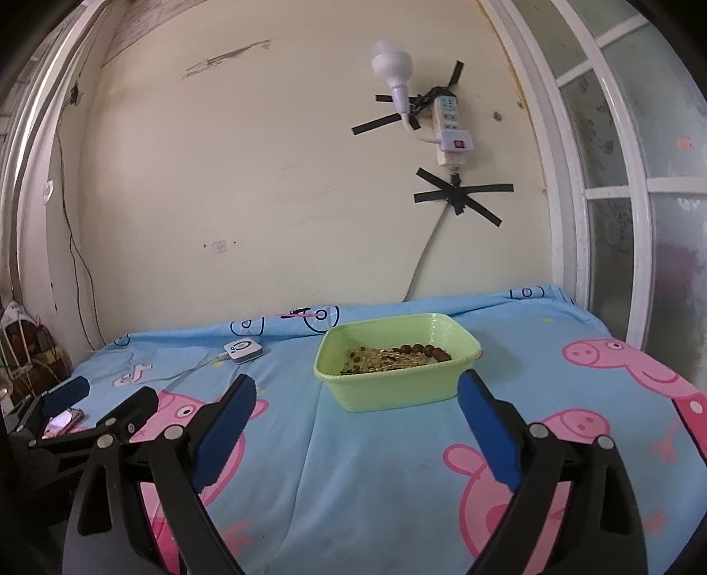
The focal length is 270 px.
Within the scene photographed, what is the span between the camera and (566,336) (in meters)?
0.328

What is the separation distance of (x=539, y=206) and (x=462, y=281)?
0.272 metres

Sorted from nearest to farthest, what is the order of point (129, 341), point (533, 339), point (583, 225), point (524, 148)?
1. point (533, 339)
2. point (583, 225)
3. point (524, 148)
4. point (129, 341)

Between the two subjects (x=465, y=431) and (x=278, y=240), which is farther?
(x=278, y=240)

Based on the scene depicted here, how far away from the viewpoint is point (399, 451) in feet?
0.673

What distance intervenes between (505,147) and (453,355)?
1.596 ft

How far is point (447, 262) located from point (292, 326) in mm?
335

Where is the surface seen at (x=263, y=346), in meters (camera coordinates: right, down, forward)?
(-0.176, 0.082, 0.496)

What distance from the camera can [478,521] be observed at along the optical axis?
0.120m

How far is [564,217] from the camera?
0.457 meters

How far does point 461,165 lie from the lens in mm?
482

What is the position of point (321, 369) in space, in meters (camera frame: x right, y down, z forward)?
(-0.036, 0.071, 0.280)

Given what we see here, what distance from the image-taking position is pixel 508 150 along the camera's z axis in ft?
1.538

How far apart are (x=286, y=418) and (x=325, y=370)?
0.070 metres

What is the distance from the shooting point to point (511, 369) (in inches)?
11.46

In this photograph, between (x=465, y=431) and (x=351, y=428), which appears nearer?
(x=465, y=431)

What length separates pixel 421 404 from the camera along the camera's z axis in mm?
264

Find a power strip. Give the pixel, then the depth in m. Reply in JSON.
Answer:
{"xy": [447, 110], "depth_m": 0.417}
